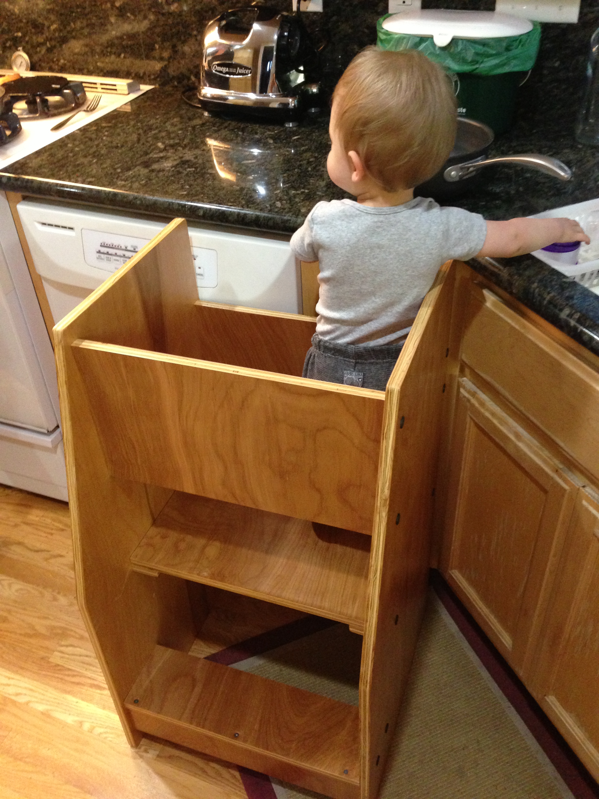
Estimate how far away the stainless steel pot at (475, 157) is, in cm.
102.2
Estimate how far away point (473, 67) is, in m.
1.193
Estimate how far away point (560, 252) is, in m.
0.958
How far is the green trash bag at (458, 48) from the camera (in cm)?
118.6
